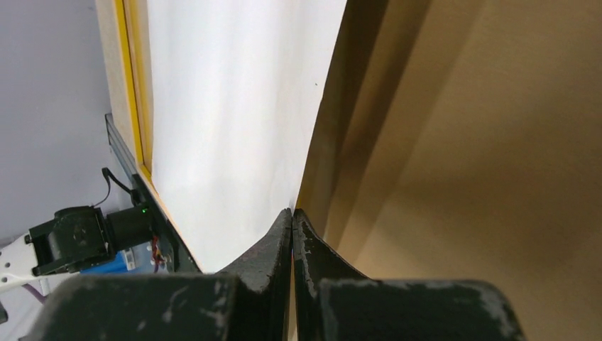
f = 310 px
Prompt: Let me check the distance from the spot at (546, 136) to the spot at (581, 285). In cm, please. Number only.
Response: 4.7

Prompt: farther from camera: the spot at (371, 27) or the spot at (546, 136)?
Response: spot at (371, 27)

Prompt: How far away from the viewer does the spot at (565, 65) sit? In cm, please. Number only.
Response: 8.4

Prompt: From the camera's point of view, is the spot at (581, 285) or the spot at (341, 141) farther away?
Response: spot at (341, 141)

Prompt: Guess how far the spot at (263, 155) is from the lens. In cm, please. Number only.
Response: 20.4

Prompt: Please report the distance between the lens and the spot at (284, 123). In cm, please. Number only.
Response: 17.7

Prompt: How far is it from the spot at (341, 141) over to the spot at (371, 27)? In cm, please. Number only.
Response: 5.2

